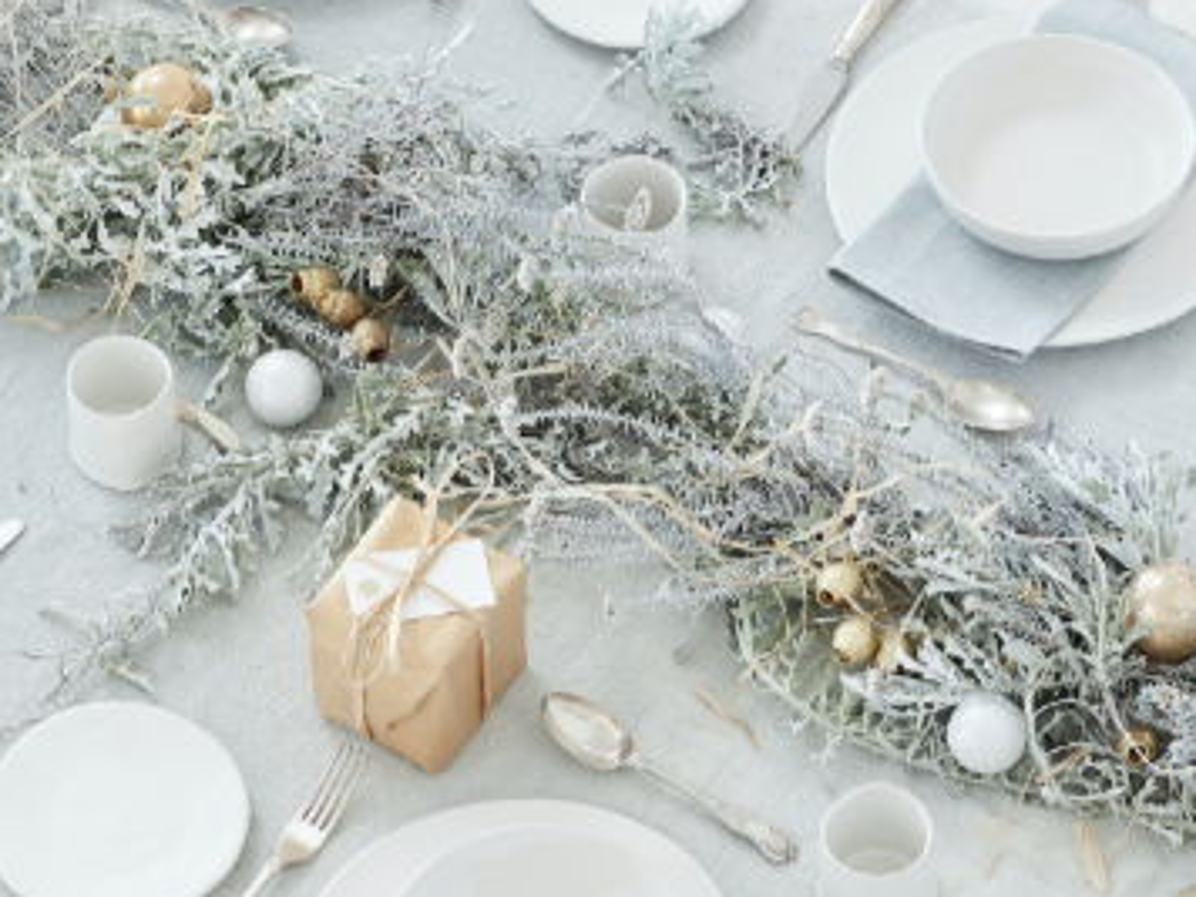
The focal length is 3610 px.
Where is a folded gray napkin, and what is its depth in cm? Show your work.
Location: (992, 273)
Edge pixels: (918, 317), (1194, 41)
Size in pixels = sqrt((1194 - 918)^2 + (317 - 41)^2) = 390 px
Actual size: about 26.3 cm
Depth = focal length * actual size / size in pixels = 3610 * 26.3 / 390 = 243.4 cm
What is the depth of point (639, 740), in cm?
224.6
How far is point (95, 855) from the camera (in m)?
2.196
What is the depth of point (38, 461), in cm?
238.6
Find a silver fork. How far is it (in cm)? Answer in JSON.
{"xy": [280, 858], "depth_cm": 218.4}
